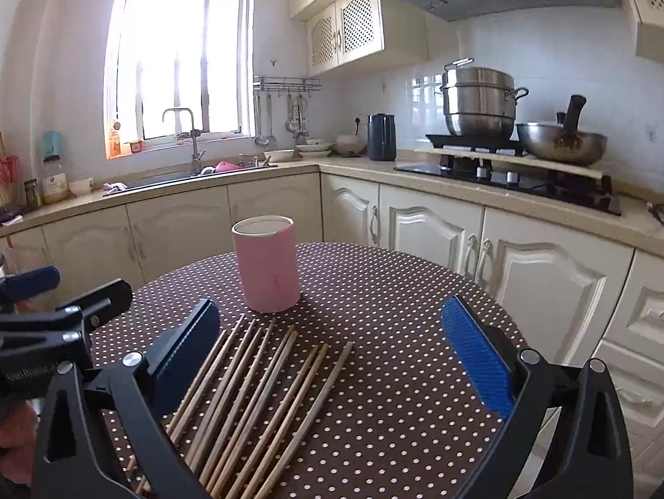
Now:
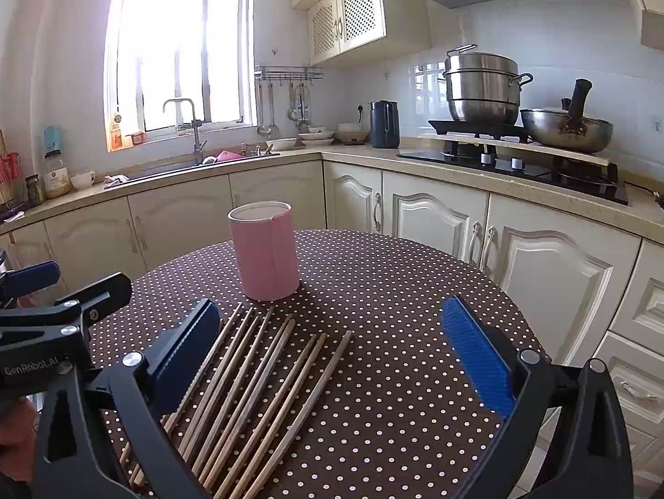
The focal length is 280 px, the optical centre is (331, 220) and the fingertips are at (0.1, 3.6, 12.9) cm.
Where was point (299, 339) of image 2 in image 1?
[302, 349]
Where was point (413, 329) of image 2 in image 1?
[412, 339]
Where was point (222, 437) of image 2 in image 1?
[230, 443]
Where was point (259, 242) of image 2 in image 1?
[262, 256]
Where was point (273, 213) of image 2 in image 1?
[276, 228]
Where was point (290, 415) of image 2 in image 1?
[295, 422]
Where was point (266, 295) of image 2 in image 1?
[268, 307]
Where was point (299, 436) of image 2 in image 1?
[304, 442]
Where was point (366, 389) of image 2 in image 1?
[367, 396]
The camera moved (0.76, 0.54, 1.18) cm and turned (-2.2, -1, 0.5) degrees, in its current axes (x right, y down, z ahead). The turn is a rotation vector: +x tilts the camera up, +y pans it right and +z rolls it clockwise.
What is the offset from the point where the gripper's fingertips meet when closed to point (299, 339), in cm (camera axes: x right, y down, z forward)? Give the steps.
In image 1: (302, 349)
Lens distortion: small
Without the rotation = (302, 349) rotated by (2.2, 1, -0.5) degrees = (308, 336)
Parallax in x = 308 - 299 = 9 px, too small to triangulate
Estimated depth: about 27.6 cm
Right of the camera: about -3.4 cm
Down from the camera: about 12.6 cm
From the fingertips = (right, down, depth) - fingertips = (-3.4, 12.6, 27.6) - (0.1, 3.6, 12.9) = (-3.5, 9.0, 14.7) cm
Would the fingertips close on that exact spot? no
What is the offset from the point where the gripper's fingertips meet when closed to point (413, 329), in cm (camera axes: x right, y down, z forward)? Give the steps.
In image 1: (412, 339)
Lens distortion: too large to triangulate
Estimated depth: about 27.7 cm
Right of the camera: about 8.9 cm
Down from the camera: about 11.7 cm
From the fingertips = (right, down, depth) - fingertips = (8.9, 11.7, 27.7) - (0.1, 3.6, 12.9) = (8.8, 8.1, 14.8) cm
Would the fingertips close on that exact spot? no
